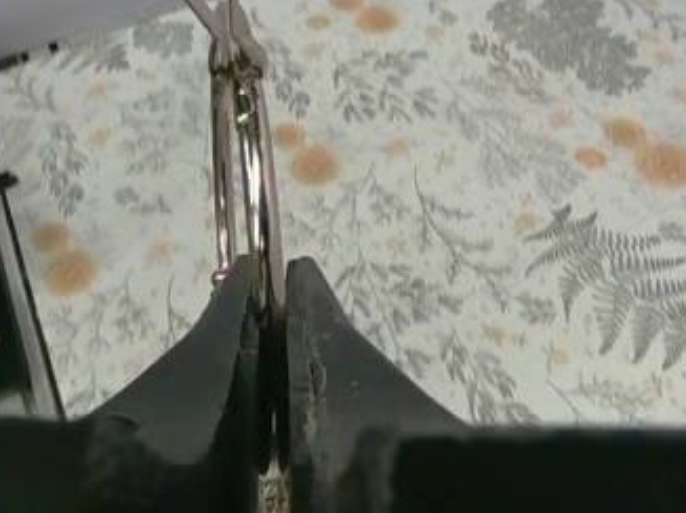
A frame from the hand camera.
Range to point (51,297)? about 586 millimeters
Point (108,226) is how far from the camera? about 620 millimeters
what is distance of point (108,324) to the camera about 571 millimeters
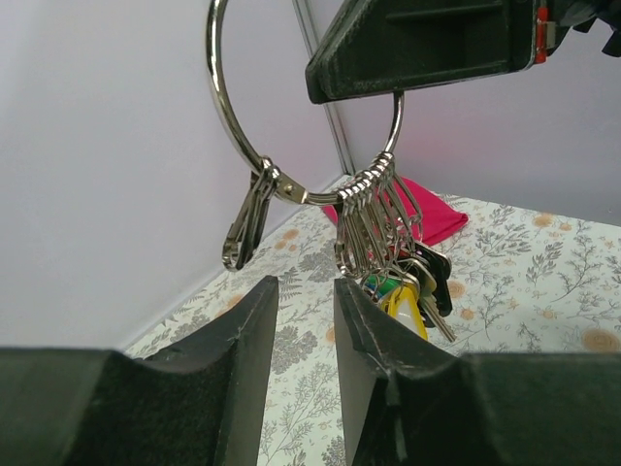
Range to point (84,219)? about 672 millimeters
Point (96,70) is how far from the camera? about 626 millimeters
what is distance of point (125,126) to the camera about 677 millimeters
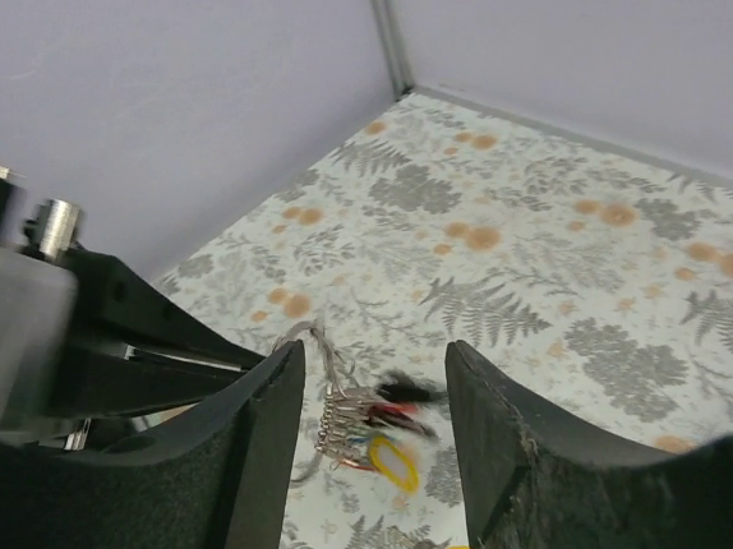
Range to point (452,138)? about 836 millimeters
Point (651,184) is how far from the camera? about 647 millimeters
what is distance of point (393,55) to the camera about 973 millimeters
